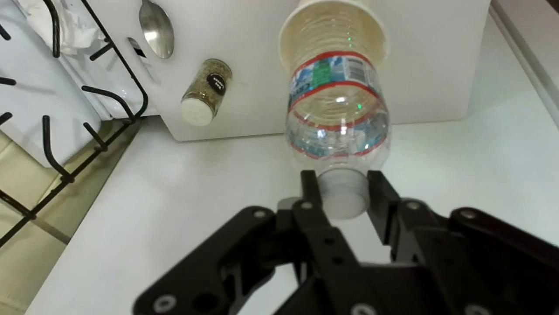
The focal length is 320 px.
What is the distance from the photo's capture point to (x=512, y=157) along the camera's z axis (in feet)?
1.20

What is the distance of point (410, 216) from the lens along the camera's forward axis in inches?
4.72

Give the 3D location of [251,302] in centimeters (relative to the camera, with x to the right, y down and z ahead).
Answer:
(-3.1, 14.9, 33.1)

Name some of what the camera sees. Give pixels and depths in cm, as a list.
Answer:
- bottle [338,110]: 18.1 cm

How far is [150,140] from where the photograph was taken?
572 millimetres

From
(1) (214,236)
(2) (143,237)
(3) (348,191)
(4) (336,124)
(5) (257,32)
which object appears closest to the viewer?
(1) (214,236)

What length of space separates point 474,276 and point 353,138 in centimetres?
10.4

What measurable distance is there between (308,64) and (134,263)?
1.119ft

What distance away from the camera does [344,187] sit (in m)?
0.16

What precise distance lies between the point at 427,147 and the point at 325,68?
26.9cm

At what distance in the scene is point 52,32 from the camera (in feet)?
1.33

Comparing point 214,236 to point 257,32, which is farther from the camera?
point 257,32

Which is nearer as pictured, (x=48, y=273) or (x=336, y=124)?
(x=336, y=124)

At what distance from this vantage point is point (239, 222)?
0.11 meters

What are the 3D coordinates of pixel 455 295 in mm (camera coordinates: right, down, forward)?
(40, 31, 74)

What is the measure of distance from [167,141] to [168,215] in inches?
6.48

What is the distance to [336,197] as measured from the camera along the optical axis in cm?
15.8

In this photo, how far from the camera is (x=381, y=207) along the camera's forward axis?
0.14 m
